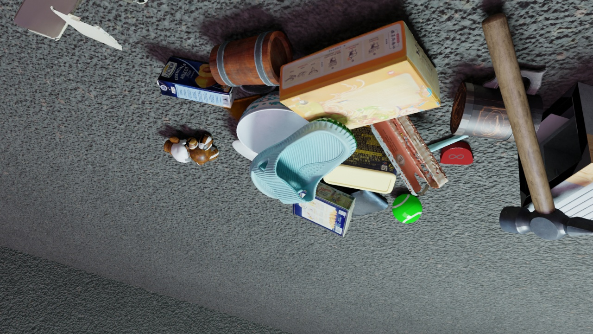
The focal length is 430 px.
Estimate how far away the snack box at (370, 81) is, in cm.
63.3
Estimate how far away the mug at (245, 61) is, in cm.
68.2
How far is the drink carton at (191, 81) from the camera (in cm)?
74.7
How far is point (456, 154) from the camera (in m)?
0.776
